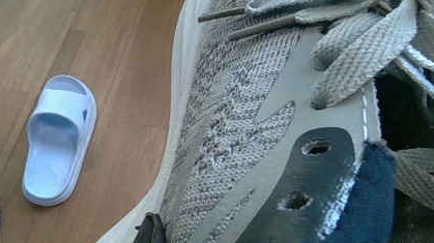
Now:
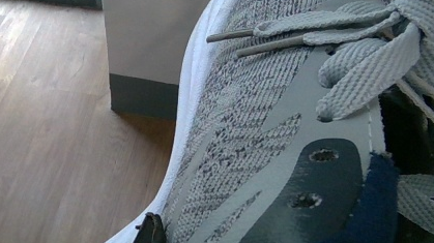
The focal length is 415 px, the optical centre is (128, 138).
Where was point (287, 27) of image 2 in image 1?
moved
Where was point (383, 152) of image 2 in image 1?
on the gripper
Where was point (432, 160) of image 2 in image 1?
on the gripper
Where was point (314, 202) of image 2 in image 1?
on the gripper
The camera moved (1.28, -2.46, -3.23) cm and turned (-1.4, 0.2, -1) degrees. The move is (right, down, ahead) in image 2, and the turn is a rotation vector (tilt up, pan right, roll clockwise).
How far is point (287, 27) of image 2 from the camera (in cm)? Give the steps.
Match in image 1: it moved, so can't triangulate
Depth: about 10.6 cm
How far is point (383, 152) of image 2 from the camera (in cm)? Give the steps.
Match in image 1: it moves with the camera, so can't triangulate
Depth: about 6.6 cm
